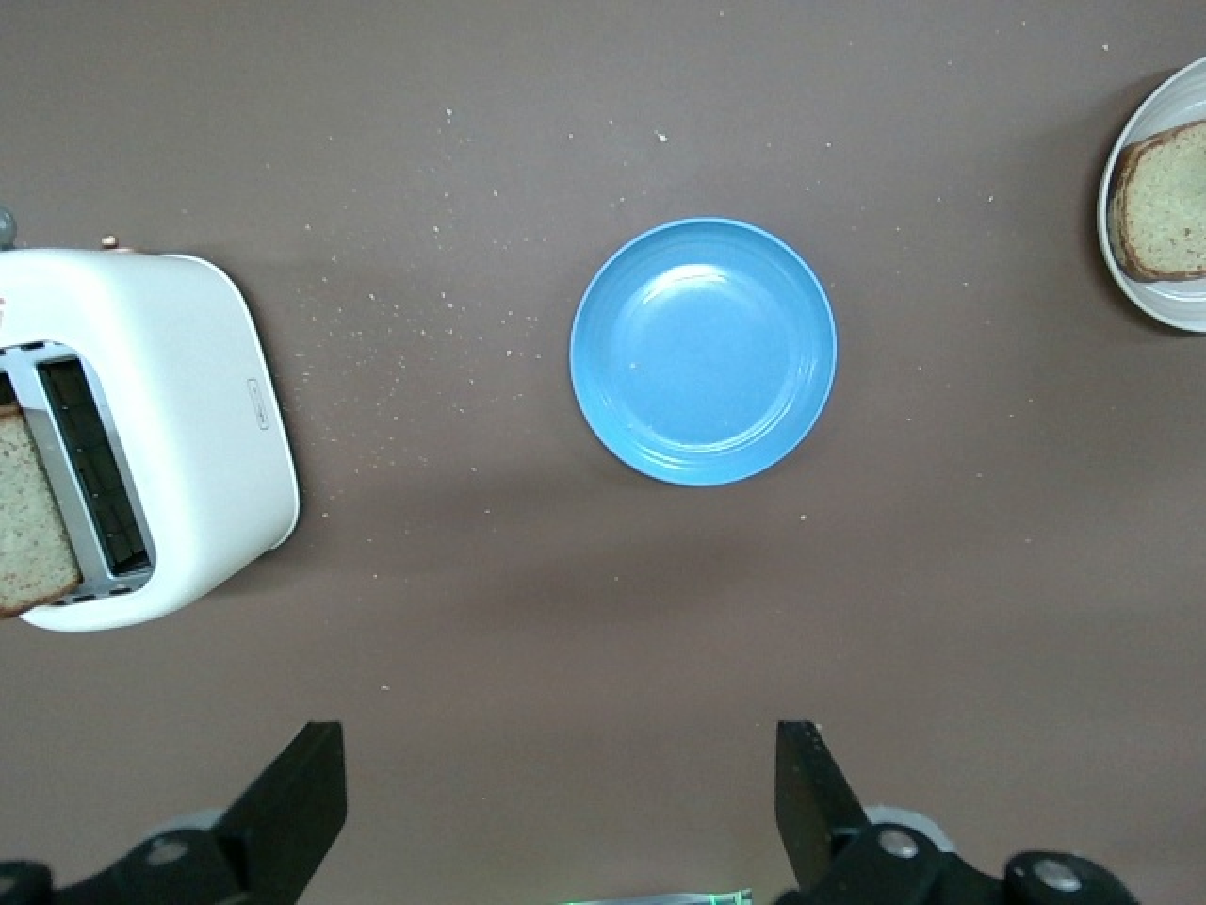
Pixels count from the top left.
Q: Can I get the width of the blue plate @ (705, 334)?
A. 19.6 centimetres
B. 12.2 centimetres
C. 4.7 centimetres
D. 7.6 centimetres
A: A
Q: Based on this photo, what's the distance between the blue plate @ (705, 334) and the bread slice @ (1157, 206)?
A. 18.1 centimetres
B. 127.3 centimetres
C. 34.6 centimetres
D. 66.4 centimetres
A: C
